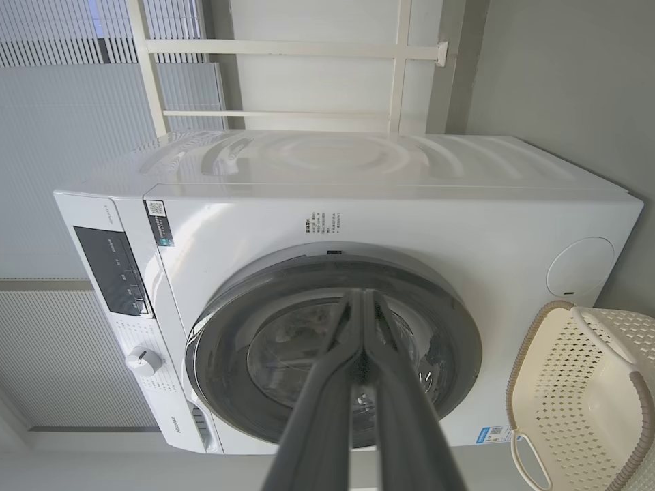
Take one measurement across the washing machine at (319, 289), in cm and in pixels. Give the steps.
Physical size: about 75.6 cm
Edges: (97, 296), (604, 281)
Size in the image = sqrt((604 - 97)^2 + (296 - 281)^2) = 507 px
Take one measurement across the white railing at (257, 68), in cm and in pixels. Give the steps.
Physical size: about 78.9 cm
Edges: (140, 68), (404, 68)
Size in the image = 404 - 140 = 264 px
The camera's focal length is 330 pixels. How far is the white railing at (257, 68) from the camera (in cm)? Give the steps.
Depth = focal length * physical size / size in the image = 330 * 78.9 / 264 = 98.6 cm
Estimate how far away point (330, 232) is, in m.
0.428
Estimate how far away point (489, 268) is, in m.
0.470
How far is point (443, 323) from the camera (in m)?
0.449
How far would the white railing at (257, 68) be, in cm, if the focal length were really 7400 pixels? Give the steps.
Depth = focal length * physical size / size in the image = 7400 * 78.9 / 264 = 2211.6 cm
